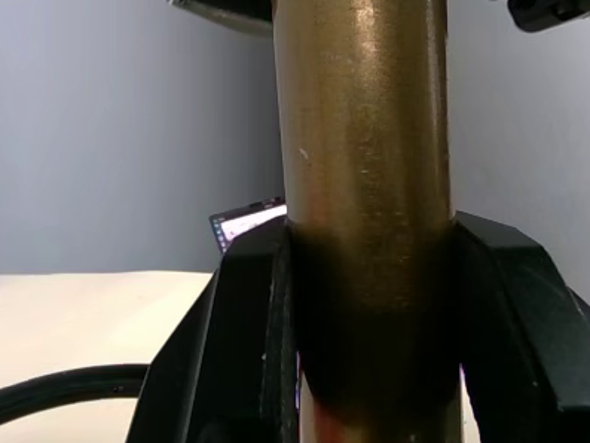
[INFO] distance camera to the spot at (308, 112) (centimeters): 8.2
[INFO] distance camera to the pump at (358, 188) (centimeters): 8.0
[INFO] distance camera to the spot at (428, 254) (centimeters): 8.2
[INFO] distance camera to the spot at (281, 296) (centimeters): 7.4
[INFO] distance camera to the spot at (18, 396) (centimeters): 12.0
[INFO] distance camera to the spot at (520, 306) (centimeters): 6.5
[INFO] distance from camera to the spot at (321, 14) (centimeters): 7.9
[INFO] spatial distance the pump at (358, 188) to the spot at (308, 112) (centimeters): 1.3
